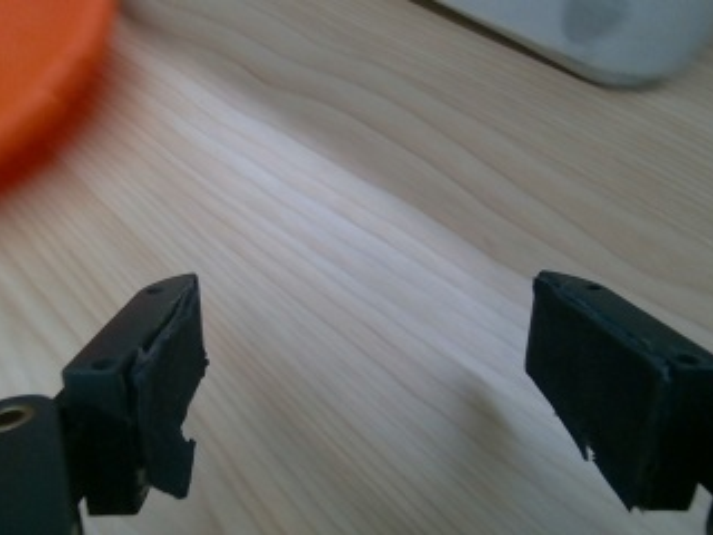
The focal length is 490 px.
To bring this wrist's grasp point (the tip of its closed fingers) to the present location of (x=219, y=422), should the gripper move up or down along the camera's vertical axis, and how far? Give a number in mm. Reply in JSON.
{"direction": "down", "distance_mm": 31}

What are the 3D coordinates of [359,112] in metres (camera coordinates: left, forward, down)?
(-0.001, 0.162, -0.052)

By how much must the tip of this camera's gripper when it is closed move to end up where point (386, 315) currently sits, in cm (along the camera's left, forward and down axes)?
(-0.6, 1.5, 0.6)

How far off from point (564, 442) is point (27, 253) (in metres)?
0.152

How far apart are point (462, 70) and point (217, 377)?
0.432ft

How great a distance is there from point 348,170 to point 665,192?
0.308 feet

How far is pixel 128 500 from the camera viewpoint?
0.064 metres

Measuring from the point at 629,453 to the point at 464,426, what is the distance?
4.8 cm

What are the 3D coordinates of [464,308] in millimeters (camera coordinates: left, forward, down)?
(-28, 129, 11)

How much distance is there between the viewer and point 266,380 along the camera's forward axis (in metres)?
0.119

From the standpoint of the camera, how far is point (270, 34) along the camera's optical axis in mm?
181

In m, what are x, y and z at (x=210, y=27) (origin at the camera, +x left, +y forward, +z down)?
(0.056, 0.183, -0.092)

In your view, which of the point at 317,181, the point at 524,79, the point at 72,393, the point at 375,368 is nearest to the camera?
the point at 72,393

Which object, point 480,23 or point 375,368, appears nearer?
point 375,368

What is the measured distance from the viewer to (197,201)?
0.472 ft

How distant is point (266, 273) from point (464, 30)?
0.397 ft

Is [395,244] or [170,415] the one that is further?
[395,244]

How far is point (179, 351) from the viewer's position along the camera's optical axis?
0.079 m

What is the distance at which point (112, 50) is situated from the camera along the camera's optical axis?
17.6 cm

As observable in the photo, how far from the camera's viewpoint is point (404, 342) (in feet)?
0.409

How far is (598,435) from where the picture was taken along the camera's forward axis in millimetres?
77

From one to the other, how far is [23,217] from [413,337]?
0.121m

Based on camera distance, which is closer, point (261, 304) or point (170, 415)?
point (170, 415)

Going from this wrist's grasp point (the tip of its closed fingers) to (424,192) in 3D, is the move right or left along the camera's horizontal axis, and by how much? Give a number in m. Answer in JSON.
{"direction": "right", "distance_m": 0.019}

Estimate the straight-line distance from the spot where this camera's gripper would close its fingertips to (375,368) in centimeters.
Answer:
2.1

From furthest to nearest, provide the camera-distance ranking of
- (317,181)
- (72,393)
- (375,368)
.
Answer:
(317,181), (375,368), (72,393)

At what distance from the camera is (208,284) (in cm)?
13.1
